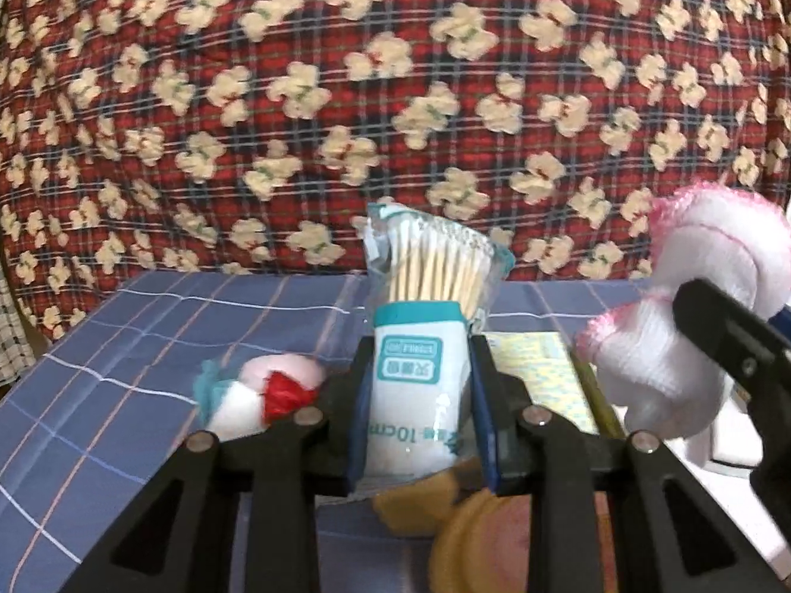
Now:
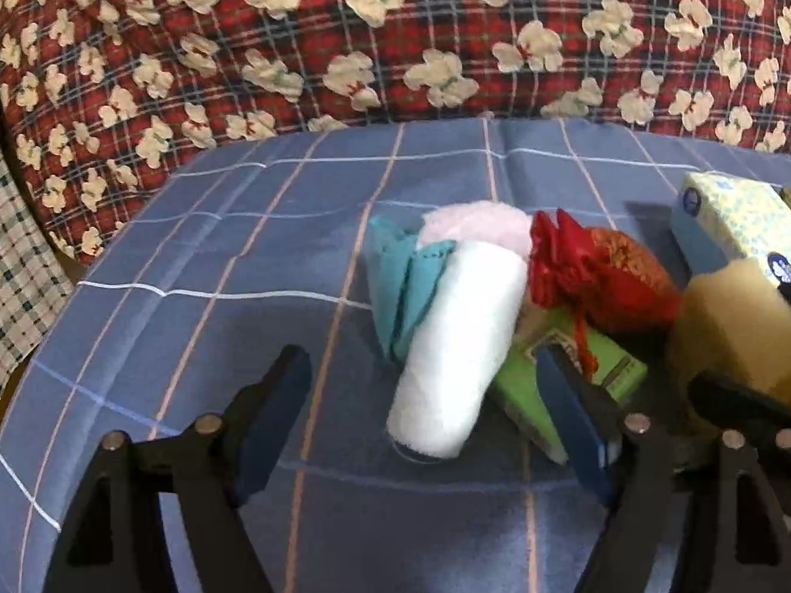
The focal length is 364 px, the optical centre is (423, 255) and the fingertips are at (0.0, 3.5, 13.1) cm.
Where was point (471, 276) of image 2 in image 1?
[229, 405]
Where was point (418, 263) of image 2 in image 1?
[213, 393]
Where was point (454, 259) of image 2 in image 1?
[226, 393]
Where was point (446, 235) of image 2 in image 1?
[240, 377]
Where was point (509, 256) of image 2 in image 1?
[251, 397]
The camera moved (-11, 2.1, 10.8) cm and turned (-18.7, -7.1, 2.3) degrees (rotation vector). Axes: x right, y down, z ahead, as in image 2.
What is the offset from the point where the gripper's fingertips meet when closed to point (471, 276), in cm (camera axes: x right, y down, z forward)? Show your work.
Same point in image 1: (229, 405)
Lens distortion: too large to triangulate
Estimated depth ≈ 11.8 cm
Right of the camera = (x − centre x) × depth / focal length = (471 − 423) × 11.8 / 364 = 1.6 cm
Down from the camera = (y − centre y) × depth / focal length = (276 − 255) × 11.8 / 364 = 0.7 cm
From the fingertips = (right, down, depth) − fingertips = (1.6, 0.7, 11.8) − (0.0, 3.5, 13.1) = (1.6, -2.8, -1.3) cm
If I closed now, would that point be between the fingertips? no
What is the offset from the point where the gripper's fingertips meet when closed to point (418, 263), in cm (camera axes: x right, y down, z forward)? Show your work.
Same point in image 1: (213, 393)
Lens distortion: too large to triangulate
Estimated depth ≈ 12.8 cm
Right of the camera = (x − centre x) × depth / focal length = (418 − 423) × 12.8 / 364 = -0.2 cm
Down from the camera = (y − centre y) × depth / focal length = (263 − 255) × 12.8 / 364 = 0.3 cm
From the fingertips = (right, down, depth) − fingertips = (-0.2, 0.3, 12.8) − (0.0, 3.5, 13.1) = (-0.2, -3.2, -0.3) cm
If I closed now, would that point be between the fingertips? no
